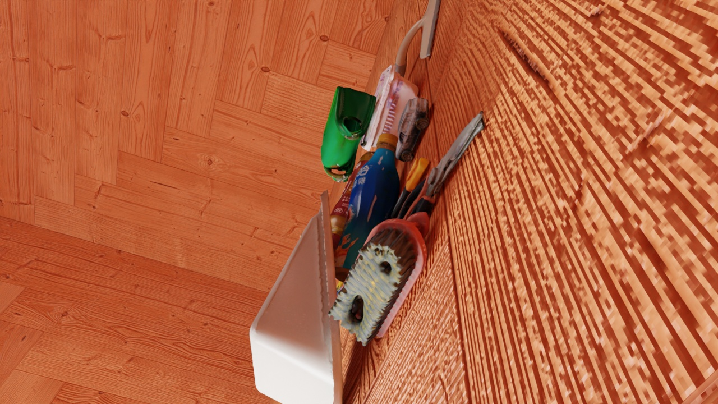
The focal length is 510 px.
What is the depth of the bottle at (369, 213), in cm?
69.6
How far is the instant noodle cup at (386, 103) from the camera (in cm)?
85.9
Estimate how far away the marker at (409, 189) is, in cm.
61.7
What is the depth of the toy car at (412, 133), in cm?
67.6
